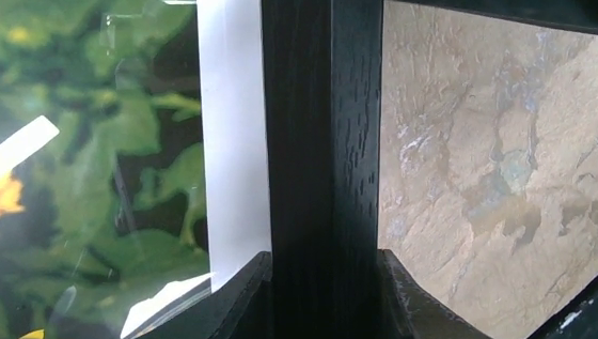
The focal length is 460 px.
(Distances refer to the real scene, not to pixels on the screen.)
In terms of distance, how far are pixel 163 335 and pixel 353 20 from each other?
0.236 ft

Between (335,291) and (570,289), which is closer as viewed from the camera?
(335,291)

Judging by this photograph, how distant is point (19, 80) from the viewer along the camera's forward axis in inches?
5.32

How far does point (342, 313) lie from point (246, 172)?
0.207ft

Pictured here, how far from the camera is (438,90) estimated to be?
6.76 inches

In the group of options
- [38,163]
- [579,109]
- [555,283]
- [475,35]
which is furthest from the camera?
[555,283]

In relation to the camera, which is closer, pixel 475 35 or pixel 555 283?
pixel 475 35

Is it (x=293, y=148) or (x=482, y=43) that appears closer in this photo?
(x=293, y=148)

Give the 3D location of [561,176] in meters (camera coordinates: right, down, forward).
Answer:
(0.122, 0.003, 0.200)

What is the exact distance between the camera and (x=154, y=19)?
0.457 ft

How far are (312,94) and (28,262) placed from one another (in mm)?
106

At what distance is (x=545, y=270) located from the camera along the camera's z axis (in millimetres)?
213

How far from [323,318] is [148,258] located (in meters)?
0.070

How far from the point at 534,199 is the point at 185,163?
152 mm

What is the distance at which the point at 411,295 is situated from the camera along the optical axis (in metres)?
0.098

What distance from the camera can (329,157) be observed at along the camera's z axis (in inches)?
4.08

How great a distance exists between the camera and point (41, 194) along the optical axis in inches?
5.66

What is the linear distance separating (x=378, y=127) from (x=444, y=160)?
0.083 m

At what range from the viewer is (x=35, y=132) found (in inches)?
5.48

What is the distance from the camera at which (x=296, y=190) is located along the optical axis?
109 mm

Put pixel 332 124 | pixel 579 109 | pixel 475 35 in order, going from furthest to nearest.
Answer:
pixel 579 109 > pixel 475 35 > pixel 332 124

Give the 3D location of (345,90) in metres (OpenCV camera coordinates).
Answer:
(0.011, -0.017, 0.101)

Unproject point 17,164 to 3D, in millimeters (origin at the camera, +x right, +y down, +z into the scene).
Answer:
(-79, -1, 140)
